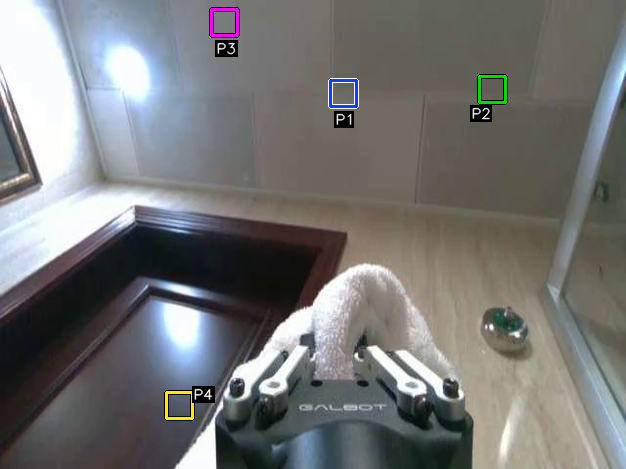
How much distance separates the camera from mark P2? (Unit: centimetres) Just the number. 93.6
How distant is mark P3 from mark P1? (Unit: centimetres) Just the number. 45.9
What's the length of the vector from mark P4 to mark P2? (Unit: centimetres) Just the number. 106.2
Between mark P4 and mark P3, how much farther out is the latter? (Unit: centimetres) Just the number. 38.2
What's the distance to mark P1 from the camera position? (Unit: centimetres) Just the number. 106.4
